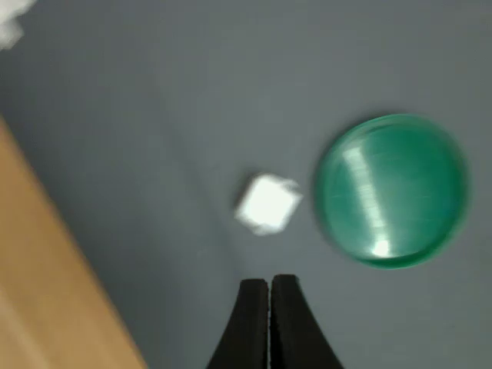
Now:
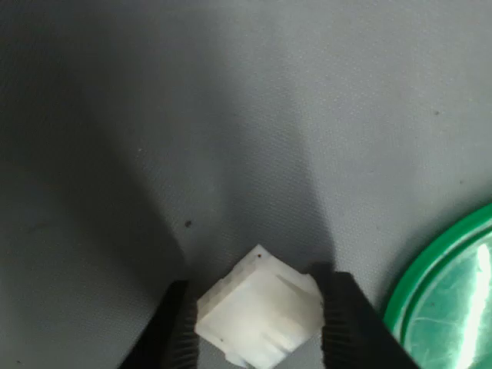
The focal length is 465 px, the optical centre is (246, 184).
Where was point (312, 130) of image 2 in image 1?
[273, 115]
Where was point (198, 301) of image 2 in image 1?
[234, 210]
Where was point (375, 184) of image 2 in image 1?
[306, 137]
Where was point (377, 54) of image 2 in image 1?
[294, 79]
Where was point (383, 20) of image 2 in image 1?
[293, 65]
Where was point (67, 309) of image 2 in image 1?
[168, 227]
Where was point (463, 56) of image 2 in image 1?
[329, 75]
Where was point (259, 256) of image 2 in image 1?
[260, 180]
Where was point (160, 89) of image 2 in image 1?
[205, 107]
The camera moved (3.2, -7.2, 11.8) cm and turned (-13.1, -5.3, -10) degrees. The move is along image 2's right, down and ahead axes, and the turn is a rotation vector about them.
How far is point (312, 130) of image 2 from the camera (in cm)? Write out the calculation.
Match in image 1: (273, 115)
Lens distortion: small
With the camera's turn undone = (273, 115) rotated by (13.1, 5.3, 10) degrees = (342, 10)
Disparity in y = 10 - 130 = -120 px
Pixels from centre = 10 - 184 = -174 px
Depth = (focal length · move down - pixels from centre · move ahead) / disparity = (465 · (-7.2) - (-174) · 11.8) / (-120) = (-3348 - (-2053.2)) / (-120) = -1294.8 / (-120) = 10.8 cm
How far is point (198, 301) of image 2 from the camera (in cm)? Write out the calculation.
Match in image 1: (234, 210)
Lens distortion: small
With the camera's turn undone = (234, 210) rotated by (13.1, 5.3, 10) degrees = (282, 105)
Disparity in y = 105 - 301 = -196 px
Pixels from centre = 105 - 184 = -79 px
Depth = (focal length · move down - pixels from centre · move ahead) / disparity = (465 · (-7.2) - (-79) · 11.8) / (-196) = (-3348 - (-932.2)) / (-196) = -2415.8 / (-196) = 12.3 cm
